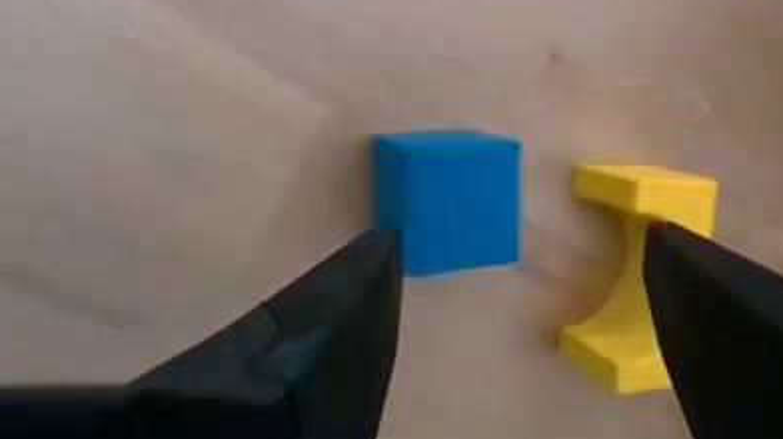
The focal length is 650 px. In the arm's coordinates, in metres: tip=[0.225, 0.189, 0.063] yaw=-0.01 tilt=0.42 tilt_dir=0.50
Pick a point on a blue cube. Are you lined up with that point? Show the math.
Blue cube: at (446, 172)
Where the gripper would land: (448, 193)
Gap right in the image ≈ 0.000 m
Gap up in the image ≈ 0.005 m
Image right, in the arm's axes = (cos(yaw), sin(yaw)) = (cos(-0.01), sin(-0.01)) = (1.000, -0.010)
Image up, in the arm's axes = (-sin(yaw), cos(yaw)) = (0.010, 1.000)
Move = gap right × image right + gap up × image up = 0.000 × (1.000, -0.010) + 0.005 × (0.010, 1.000) = (0.000, 0.005) m
Goal = tip + move = (0.225, 0.189) + (0.000, 0.005) = (0.225, 0.194) m
Distance to move = √(0.000² + 0.005²) = 0.005 m
Lined up (within 0.02 m)? 0.005 < 0.02, so yes
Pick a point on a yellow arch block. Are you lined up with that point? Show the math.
Yellow arch block: at (646, 192)
Where the gripper would land: (448, 193)
Gap right in the image ≈ 0.059 m
Gap up in the image ≈ -0.005 m
Image right, in the arm's axes = (cos(yaw), sin(yaw)) = (cos(-0.01), sin(-0.01)) = (1.000, -0.010)
Image up, in the arm's axes = (-sin(yaw), cos(yaw)) = (0.010, 1.000)
Move = gap right × image right + gap up × image up = 0.059 × (1.000, -0.010) + (-0.005) × (0.010, 1.000) = (0.059, -0.006) m
Goal = tip + move = (0.225, 0.189) + (0.059, -0.006) = (0.284, 0.183) m
Distance to move = √(0.059² + (-0.006)²) = 0.059 m
Lined up (within 0.02 m)? 0.059 ≥ 0.02, so no
